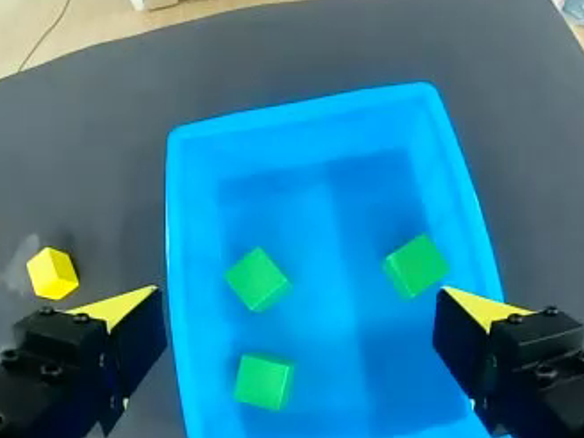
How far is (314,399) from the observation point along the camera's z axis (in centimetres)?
23.1

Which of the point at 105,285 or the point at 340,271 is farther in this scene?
the point at 105,285

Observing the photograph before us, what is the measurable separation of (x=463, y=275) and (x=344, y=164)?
118mm

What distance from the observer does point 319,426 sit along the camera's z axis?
0.225 meters

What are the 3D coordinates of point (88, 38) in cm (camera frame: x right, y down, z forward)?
(-96.0, -78.9, 140.4)

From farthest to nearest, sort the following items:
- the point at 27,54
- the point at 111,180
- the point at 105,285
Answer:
1. the point at 27,54
2. the point at 111,180
3. the point at 105,285

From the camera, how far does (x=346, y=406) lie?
0.226 metres

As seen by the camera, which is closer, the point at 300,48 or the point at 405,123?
the point at 405,123

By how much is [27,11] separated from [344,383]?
2.539 m

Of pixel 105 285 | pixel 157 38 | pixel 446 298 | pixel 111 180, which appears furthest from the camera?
pixel 157 38

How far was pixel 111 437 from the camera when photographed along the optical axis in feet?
0.790

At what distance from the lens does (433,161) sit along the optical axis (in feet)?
0.724

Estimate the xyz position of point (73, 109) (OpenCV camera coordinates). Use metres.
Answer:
(-0.232, -0.106, 0.338)

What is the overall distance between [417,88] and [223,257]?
6.78 inches

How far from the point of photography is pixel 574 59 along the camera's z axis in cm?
27.4

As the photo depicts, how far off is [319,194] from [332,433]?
0.554 feet

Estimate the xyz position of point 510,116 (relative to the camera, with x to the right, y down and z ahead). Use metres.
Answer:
(0.183, -0.081, 0.269)

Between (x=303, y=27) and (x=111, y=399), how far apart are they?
33.6cm

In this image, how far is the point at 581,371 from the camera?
59 mm

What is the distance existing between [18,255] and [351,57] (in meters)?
0.370

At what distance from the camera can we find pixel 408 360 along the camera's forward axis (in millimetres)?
229

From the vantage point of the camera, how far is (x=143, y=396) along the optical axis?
0.814 feet

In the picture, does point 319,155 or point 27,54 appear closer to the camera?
point 319,155
